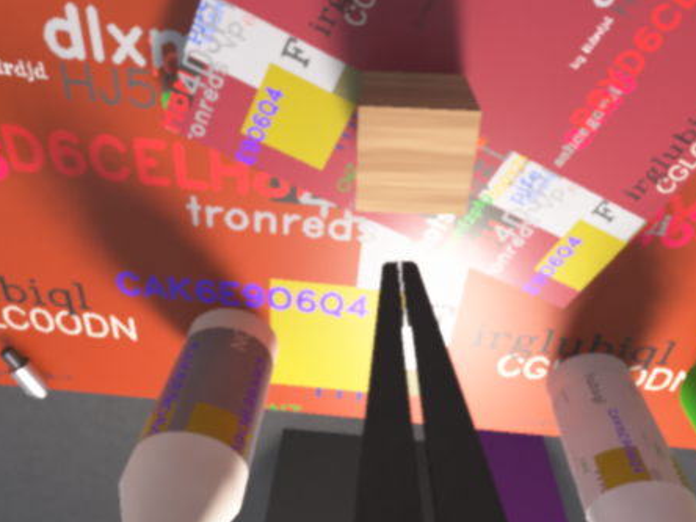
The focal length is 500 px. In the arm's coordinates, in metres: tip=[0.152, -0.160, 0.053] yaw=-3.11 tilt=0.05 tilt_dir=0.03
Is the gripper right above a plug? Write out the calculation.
Plug: at (25, 372)
Spot straight below the gripper: (397, 196)
Gap right in the picture ≈ -0.227 m
Gap up in the picture ≈ -0.157 m
Picture right, in the arm's axes = (cos(yaw), sin(yaw)) = (cos(-3.11), sin(-3.11)) = (-1.000, -0.032)
Picture up, in the arm's axes = (-sin(yaw), cos(yaw)) = (0.032, -1.000)
Move = gap right × picture right + gap up × picture up = -0.227 × (-1.000, -0.032) + (-0.157) × (0.032, -1.000) = (0.222, 0.164) m
Target = tip + move = (0.152, -0.160) + (0.222, 0.164) = (0.374, 0.004) m
Length of the move = √(0.222² + 0.164²) = 0.276 m
Lined up (within 0.02 m)? 0.276 ≥ 0.02, so no
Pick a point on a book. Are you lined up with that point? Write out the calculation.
Book: at (482, 3)
Spot straight below the gripper: (397, 196)
Gap right in the picture ≈ 0.031 m
Gap up in the picture ≈ 0.059 m
Picture right, in the arm's axes = (cos(yaw), sin(yaw)) = (cos(-3.11), sin(-3.11)) = (-1.000, -0.032)
Picture up, in the arm's axes = (-sin(yaw), cos(yaw)) = (0.032, -1.000)
Move = gap right × picture right + gap up × picture up = 0.031 × (-1.000, -0.032) + 0.059 × (0.032, -1.000) = (-0.029, -0.060) m
Target = tip + move = (0.152, -0.160) + (-0.029, -0.060) = (0.123, -0.220) m
Length of the move = √((-0.029)² + (-0.060)²) = 0.067 m
Lined up (within 0.02 m)? 0.067 ≥ 0.02, so no
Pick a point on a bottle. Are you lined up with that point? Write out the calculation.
Bottle: at (196, 444)
Spot straight below the gripper: (397, 196)
Gap right in the picture ≈ -0.087 m
Gap up in the picture ≈ -0.113 m
Picture right, in the arm's axes = (cos(yaw), sin(yaw)) = (cos(-3.11), sin(-3.11)) = (-1.000, -0.032)
Picture up, in the arm's axes = (-sin(yaw), cos(yaw)) = (0.032, -1.000)
Move = gap right × picture right + gap up × picture up = -0.087 × (-1.000, -0.032) + (-0.113) × (0.032, -1.000) = (0.083, 0.116) m
Target = tip + move = (0.152, -0.160) + (0.083, 0.116) = (0.235, -0.044) m
Length of the move = √(0.083² + 0.116²) = 0.143 m
Lined up (within 0.02 m)? 0.143 ≥ 0.02, so no
